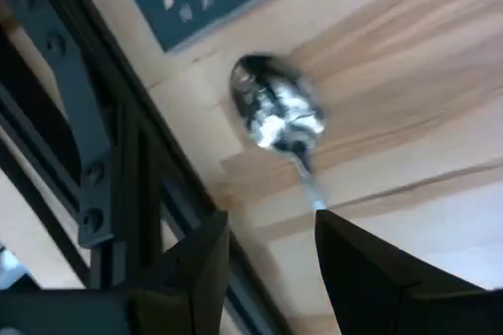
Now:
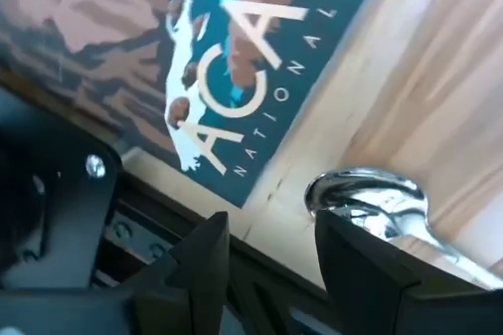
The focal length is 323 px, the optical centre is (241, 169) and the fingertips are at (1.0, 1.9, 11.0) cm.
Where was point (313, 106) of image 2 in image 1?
out of view
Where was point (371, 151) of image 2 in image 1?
[313, 63]
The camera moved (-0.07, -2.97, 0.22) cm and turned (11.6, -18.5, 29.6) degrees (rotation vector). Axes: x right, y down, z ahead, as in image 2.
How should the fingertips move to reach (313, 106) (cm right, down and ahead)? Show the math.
Match in image 1: out of view, so can't triangulate
Estimated depth ≈ 12.6 cm
Right of the camera = (x - centre x) × depth / focal length = (313 - 241) × 12.6 / 323 = 2.8 cm
Down from the camera = (y - centre y) × depth / focal length = (106 - 169) × 12.6 / 323 = -2.5 cm
Offset = (right, down, depth) - fingertips = (2.8, -2.5, 12.6) - (1.0, 1.9, 11.0) = (1.8, -4.4, 1.6) cm
Between the fingers? no
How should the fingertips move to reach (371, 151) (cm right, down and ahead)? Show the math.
Match in image 1: (313, 63)
Lens distortion: small
With the camera's turn undone = (313, 63) rotated by (-11.6, 18.5, -29.6) degrees = (371, 73)
Parallax in y = 73 - 151 = -78 px
Pixels from centre = 73 - 169 = -96 px
Depth = (focal length × move down - pixels from centre × move ahead) / parallax = (323 × (-2.97) - (-96) × 0.22) / (-78) = (-959.31 - (-21.12)) / (-78) = -938.19 / (-78) = 12.0 cm
Right of the camera = (x - centre x) × depth / focal length = (371 - 241) × 12.0 / 323 = 4.8 cm
Down from the camera = (y - centre y) × depth / focal length = (151 - 169) × 12.0 / 323 = -0.7 cm
Offset = (right, down, depth) - fingertips = (4.8, -0.7, 12.0) - (1.0, 1.9, 11.0) = (3.8, -2.6, 1.0) cm
Between the fingers? no
